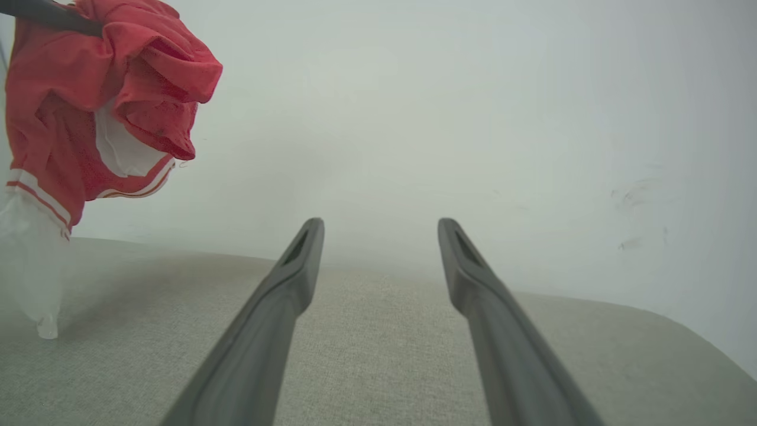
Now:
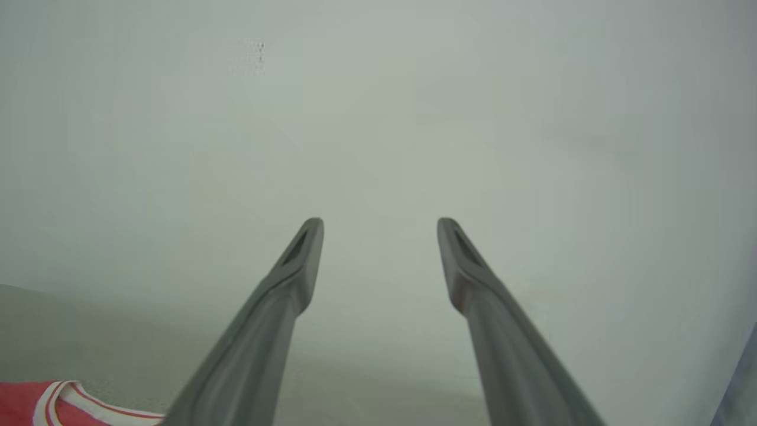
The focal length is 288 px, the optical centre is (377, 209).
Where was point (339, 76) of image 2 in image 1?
out of view
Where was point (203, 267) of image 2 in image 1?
[265, 203]
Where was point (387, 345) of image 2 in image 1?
hidden
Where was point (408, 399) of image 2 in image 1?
hidden
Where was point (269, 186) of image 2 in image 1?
[315, 104]
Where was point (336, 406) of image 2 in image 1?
[428, 318]
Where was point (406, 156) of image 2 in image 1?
[470, 38]
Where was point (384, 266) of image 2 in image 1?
[454, 178]
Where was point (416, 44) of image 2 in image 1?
out of view
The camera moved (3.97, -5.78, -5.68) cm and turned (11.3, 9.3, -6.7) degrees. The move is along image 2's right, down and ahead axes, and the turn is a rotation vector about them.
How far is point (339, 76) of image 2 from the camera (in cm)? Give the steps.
Match in image 1: out of view, so can't triangulate
Depth: about 57.4 cm
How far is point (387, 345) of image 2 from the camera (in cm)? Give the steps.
Match in image 1: hidden, so can't triangulate
Depth: about 62.5 cm
